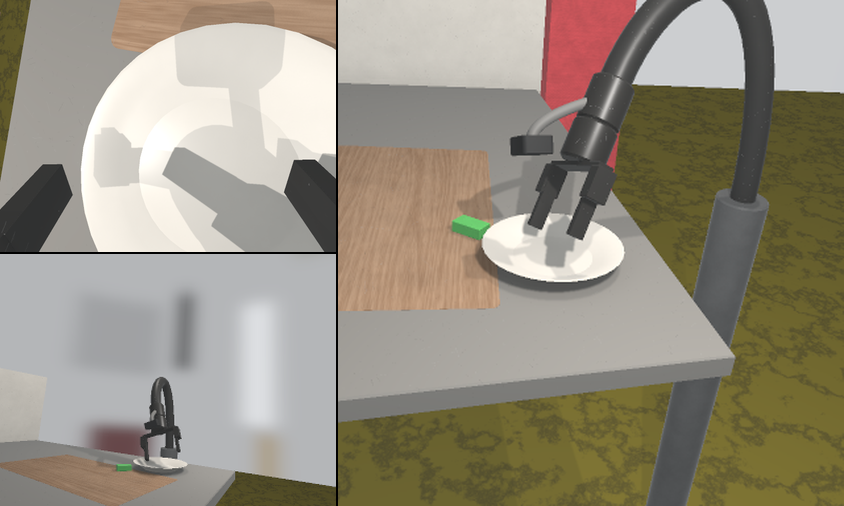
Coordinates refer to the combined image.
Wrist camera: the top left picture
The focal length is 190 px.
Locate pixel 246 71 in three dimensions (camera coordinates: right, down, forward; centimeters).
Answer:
(4.7, -3.3, 11.7)

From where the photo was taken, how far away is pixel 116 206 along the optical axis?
0.480 feet

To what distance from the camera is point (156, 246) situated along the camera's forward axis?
138 mm

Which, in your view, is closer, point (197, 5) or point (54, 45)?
point (197, 5)

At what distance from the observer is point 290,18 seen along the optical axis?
0.393ft

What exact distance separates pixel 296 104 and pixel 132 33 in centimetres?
13.3

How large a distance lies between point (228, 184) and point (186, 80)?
7.4cm

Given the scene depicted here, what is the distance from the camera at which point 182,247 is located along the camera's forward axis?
134mm

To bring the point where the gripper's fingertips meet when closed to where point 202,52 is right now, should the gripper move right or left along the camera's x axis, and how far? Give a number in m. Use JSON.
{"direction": "right", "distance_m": 0.018}

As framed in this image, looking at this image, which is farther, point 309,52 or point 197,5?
point 197,5

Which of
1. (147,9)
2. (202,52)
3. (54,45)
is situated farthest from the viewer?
(54,45)

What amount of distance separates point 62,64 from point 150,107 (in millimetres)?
115

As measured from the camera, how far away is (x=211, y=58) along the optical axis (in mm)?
122

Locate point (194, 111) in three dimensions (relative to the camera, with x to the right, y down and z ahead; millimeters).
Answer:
(18, -10, 136)

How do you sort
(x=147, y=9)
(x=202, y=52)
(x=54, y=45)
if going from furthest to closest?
(x=54, y=45) > (x=147, y=9) > (x=202, y=52)

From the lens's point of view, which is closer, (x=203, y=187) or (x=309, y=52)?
(x=309, y=52)

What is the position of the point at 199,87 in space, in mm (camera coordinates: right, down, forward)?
(21, -26, 132)

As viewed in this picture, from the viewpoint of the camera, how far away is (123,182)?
0.15m

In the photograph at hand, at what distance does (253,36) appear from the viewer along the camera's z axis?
108 mm

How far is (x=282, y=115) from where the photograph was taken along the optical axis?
0.371ft

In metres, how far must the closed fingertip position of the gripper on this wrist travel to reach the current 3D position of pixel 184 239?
0.07

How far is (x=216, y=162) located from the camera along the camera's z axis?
12.8cm

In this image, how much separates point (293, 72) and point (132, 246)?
0.15 metres

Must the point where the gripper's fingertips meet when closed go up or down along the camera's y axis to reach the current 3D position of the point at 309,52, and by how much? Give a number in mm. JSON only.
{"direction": "up", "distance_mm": 63}

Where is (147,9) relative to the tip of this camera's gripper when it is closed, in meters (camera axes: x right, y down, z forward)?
(-0.021, -0.120, 0.063)

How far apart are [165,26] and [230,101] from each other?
0.260 feet

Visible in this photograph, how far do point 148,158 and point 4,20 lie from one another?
2.31 m
